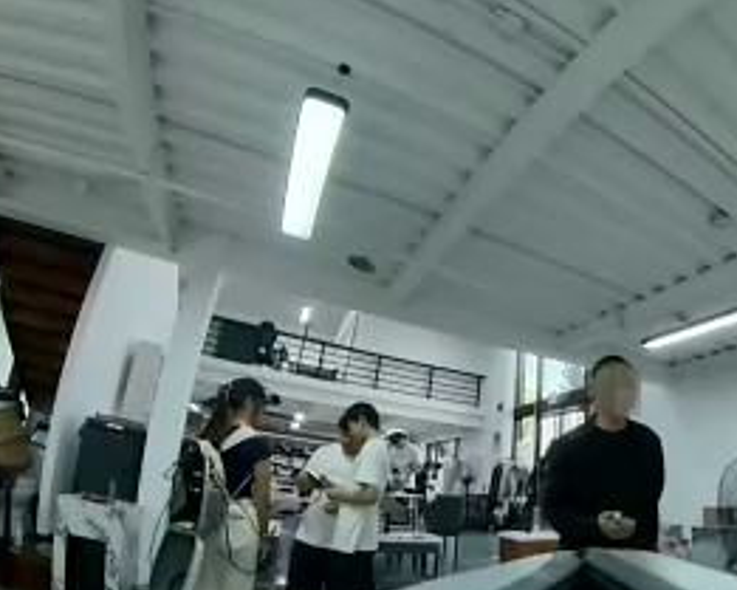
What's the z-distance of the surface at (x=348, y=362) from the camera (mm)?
Depth: 7507 millimeters.
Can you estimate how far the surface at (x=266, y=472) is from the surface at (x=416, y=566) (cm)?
Around 236.7 centimeters.
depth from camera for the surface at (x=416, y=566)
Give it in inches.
The surface at (x=416, y=566) sits about 148.5 inches away.
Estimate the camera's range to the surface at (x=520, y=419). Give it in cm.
It's roughly 592.9 centimeters from the lens.
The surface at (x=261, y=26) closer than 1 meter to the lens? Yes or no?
no
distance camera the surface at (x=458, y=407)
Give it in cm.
It's 669.7 centimeters away.
